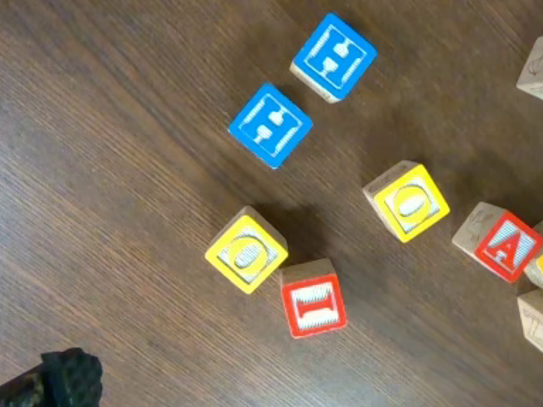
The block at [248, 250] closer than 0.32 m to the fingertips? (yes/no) yes
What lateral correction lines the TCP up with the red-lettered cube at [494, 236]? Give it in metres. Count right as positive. +0.089
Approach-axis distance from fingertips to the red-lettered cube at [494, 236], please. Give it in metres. 0.141
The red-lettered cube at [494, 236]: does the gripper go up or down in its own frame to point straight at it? down
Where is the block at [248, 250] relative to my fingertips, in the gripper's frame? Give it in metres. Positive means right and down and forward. [-0.038, +0.047, +0.126]
